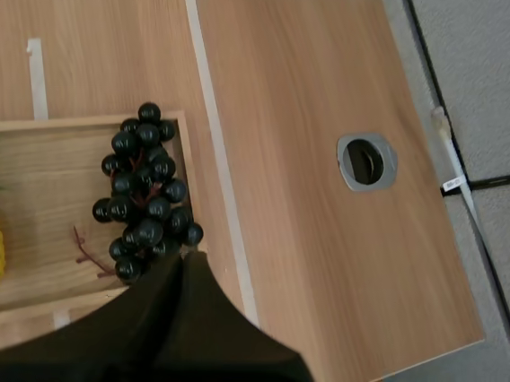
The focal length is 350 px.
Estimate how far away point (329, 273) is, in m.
0.363
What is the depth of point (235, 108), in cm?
37.6
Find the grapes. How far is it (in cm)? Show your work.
Position in the image: (144, 195)
Edges: (93, 205), (183, 181)
Apparent size = sqrt((183 - 93)^2 + (205 - 181)^2) = 93 px
Real size ≈ 7.3 cm
Depth = focal length * real size / apparent size = 350 * 7.3 / 93 = 27.5 cm
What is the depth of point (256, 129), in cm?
37.7
